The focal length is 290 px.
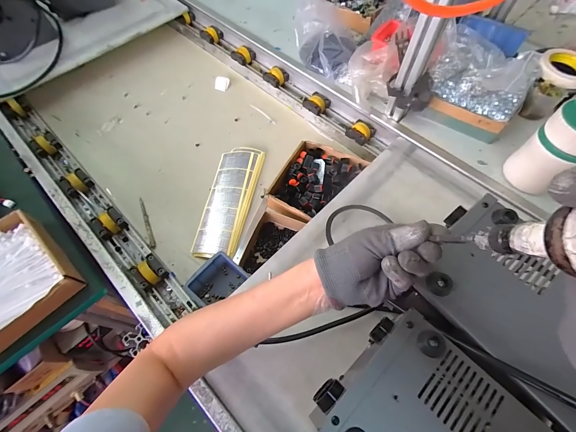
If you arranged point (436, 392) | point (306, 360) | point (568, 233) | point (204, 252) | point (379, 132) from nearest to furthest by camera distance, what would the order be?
point (568, 233), point (436, 392), point (306, 360), point (204, 252), point (379, 132)

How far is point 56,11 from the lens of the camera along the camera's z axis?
2.853ft

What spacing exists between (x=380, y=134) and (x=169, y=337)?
2.023 feet

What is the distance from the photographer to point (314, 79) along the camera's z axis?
0.750m

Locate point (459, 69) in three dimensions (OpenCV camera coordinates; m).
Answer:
(0.372, -0.318, 0.619)

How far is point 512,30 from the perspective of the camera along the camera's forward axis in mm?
643

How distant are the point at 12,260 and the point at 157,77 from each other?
68.7 cm

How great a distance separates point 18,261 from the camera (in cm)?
47.5

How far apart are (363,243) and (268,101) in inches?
25.86

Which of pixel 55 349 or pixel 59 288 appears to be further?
pixel 55 349

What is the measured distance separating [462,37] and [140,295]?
84.2cm

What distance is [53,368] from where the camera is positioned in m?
0.621

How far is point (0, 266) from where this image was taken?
46.9cm

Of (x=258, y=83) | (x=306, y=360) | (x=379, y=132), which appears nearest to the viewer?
(x=306, y=360)

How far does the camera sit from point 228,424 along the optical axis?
1.288 ft

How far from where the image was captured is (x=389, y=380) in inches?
10.96

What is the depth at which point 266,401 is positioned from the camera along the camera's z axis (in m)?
0.408

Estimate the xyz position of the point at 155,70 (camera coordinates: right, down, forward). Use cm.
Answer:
(-43.5, -47.8, 94.2)

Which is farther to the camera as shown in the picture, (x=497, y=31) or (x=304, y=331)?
(x=497, y=31)

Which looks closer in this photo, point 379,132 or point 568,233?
point 568,233

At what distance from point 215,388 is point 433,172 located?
22.19 inches

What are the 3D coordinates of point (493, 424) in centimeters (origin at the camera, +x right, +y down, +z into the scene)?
(18.7, 18.9, 26.0)

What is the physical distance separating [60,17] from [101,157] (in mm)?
550
